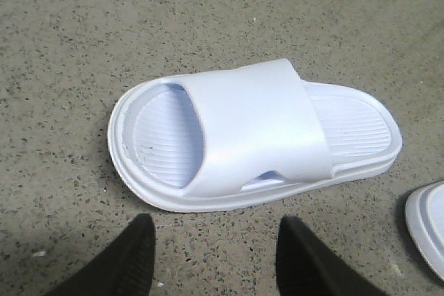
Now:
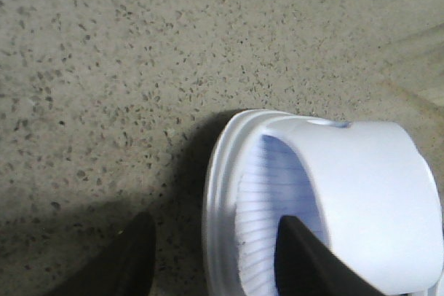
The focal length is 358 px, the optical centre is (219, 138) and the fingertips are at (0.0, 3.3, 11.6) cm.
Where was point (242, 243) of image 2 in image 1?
[148, 147]
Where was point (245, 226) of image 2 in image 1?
[153, 139]
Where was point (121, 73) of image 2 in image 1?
[66, 71]
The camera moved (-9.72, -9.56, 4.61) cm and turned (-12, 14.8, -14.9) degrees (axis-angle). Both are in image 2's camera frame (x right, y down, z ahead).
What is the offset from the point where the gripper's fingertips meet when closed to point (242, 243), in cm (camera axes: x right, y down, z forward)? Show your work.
In image 1: (148, 147)
Lens distortion: small
Without the rotation = (148, 147) rotated by (12, -14.8, 14.9) degrees = (53, 35)
Parallax in y = 35 - 243 = -208 px
Pixels from centre = 35 - 138 = -103 px
Depth = (focal length * move down - pixels from centre * move ahead) / parallax = (358 * (-9.56) - (-103) * 4.61) / (-208) = (-3422.48 - (-474.83)) / (-208) = -2947.65 / (-208) = 14.2 cm
Right of the camera = (x - centre x) * depth / focal length = (242 - 219) * 14.2 / 358 = 0.9 cm
Down from the camera = (y - centre y) * depth / focal length = (243 - 138) * 14.2 / 358 = 4.2 cm
From the fingertips = (right, down, depth) - fingertips = (0.9, 4.2, 14.2) - (0.0, 3.3, 11.6) = (0.9, 0.9, 2.6) cm
Between the fingers? no
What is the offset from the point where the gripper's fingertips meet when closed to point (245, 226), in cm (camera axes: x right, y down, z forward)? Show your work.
In image 1: (153, 139)
Lens distortion: small
Without the rotation = (153, 139) rotated by (12, -14.8, 14.9) degrees = (60, 28)
Parallax in y = 28 - 226 = -198 px
Pixels from centre = 28 - 138 = -110 px
Depth = (focal length * move down - pixels from centre * move ahead) / parallax = (358 * (-9.56) - (-110) * 4.61) / (-198) = (-3422.48 - (-507.1)) / (-198) = -2915.38 / (-198) = 14.7 cm
Right of the camera = (x - centre x) * depth / focal length = (245 - 219) * 14.7 / 358 = 1.1 cm
Down from the camera = (y - centre y) * depth / focal length = (226 - 138) * 14.7 / 358 = 3.6 cm
From the fingertips = (right, down, depth) - fingertips = (1.1, 3.6, 14.7) - (0.0, 3.3, 11.6) = (1.1, 0.3, 3.1) cm
Between the fingers? no
